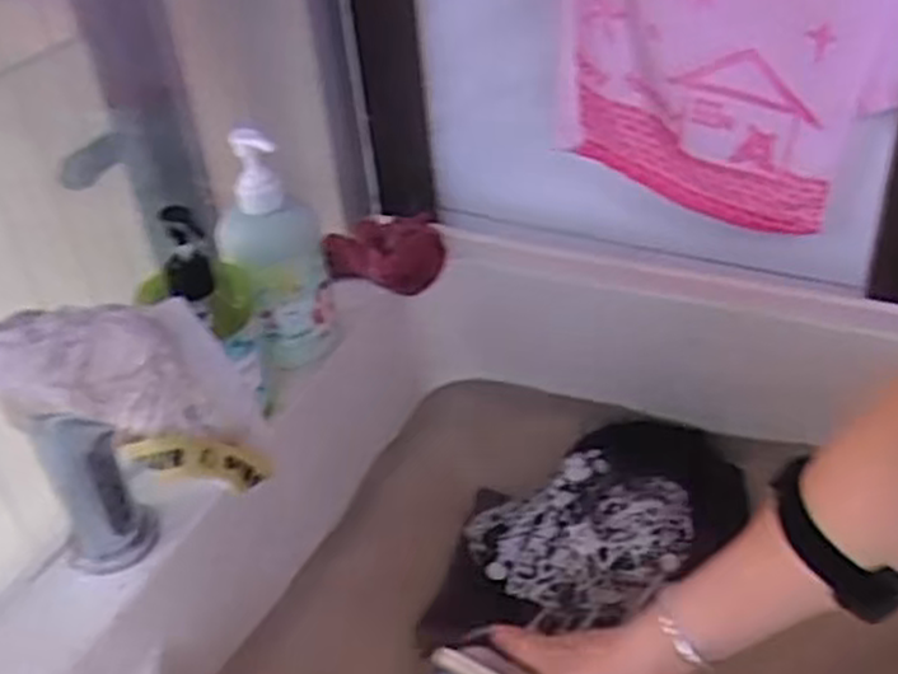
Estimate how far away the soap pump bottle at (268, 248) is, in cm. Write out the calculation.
Edges: (228, 133), (331, 346)
Real size ~ 17.3 cm
Size in the image = sqrt((331 - 228)**2 + (346 - 133)**2) = 237 px
Focal length ~ 940 px
Distance = focal length * real size / size in the image = 940 * 17.3 / 237 = 68.6 cm
